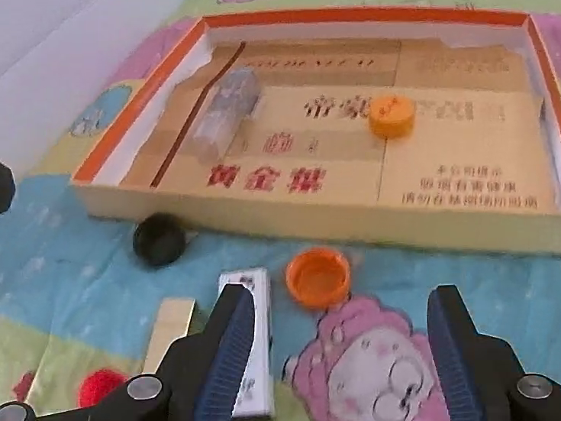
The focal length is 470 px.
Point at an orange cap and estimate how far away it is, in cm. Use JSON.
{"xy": [391, 117], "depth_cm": 29.8}
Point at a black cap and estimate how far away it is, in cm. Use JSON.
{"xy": [158, 239], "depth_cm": 24.9}
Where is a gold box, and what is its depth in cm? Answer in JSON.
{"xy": [170, 326], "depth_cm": 20.2}
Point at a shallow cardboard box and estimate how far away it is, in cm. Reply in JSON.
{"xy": [321, 221], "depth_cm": 23.7}
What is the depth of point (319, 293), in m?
0.224
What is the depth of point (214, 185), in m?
0.290
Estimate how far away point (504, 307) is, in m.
0.210
